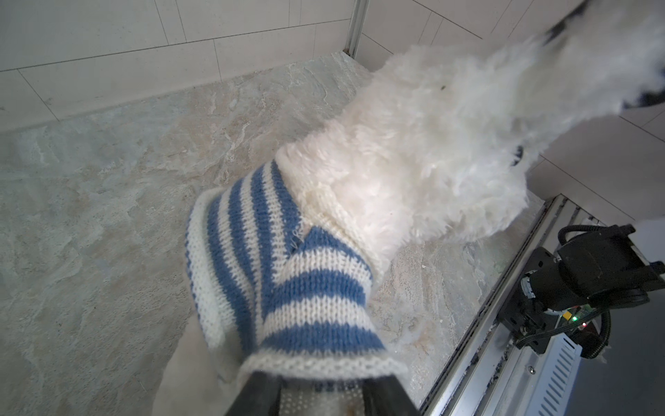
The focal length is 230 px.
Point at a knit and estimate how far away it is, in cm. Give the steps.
Position in the image: (282, 282)
Edge pixels: (198, 314), (363, 258)
Span in pixels = √((363 − 198)² + (314 − 258)²) = 174 px
Actual span ≈ 6.9 cm
Depth = focal length × actual span ÷ span in pixels = 230 × 6.9 ÷ 174 = 9.1 cm
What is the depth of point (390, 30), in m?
0.69
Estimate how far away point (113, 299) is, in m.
0.29
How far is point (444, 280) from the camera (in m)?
0.40
